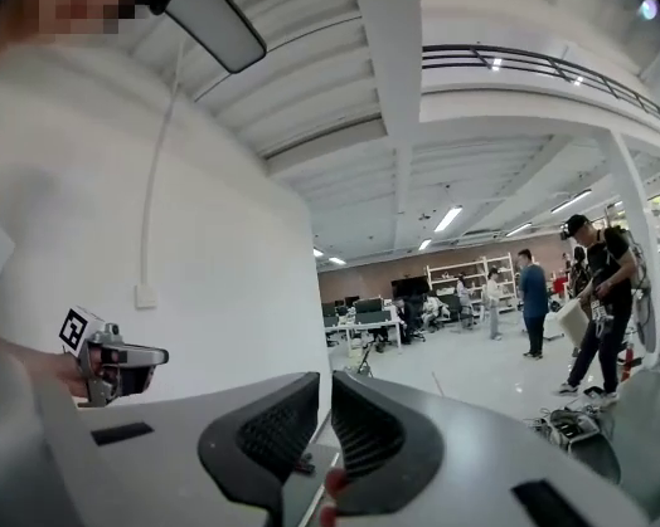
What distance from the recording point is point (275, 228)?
1.703 meters

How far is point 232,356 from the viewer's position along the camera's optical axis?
37.08 inches

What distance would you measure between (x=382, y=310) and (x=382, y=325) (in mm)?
342

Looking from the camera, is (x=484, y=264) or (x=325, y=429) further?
(x=484, y=264)

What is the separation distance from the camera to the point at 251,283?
125.6 cm

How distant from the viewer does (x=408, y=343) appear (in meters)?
4.450

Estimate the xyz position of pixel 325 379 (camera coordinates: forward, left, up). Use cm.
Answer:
(208.1, 5.0, -142.1)

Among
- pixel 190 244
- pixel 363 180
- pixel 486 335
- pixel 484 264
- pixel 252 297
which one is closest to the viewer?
pixel 190 244

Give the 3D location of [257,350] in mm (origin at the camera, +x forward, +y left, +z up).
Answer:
(1149, 490, -581)

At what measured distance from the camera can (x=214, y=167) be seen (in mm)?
1082

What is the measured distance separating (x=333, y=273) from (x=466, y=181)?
3.568 meters

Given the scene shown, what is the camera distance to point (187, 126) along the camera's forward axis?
0.865 meters

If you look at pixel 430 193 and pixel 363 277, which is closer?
pixel 430 193

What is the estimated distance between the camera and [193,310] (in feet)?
2.593

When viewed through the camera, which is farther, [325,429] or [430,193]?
[430,193]

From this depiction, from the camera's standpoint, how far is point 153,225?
66.2cm

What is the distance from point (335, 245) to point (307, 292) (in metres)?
2.917

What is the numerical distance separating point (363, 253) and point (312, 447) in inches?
175.33

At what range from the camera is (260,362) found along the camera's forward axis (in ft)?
3.747

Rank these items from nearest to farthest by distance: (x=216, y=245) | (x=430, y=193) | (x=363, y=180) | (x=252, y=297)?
1. (x=216, y=245)
2. (x=252, y=297)
3. (x=363, y=180)
4. (x=430, y=193)

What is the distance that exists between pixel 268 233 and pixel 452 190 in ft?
9.548

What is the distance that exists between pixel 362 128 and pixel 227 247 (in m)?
1.404

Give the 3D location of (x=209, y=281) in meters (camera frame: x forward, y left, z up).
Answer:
(0.927, 0.656, -0.087)
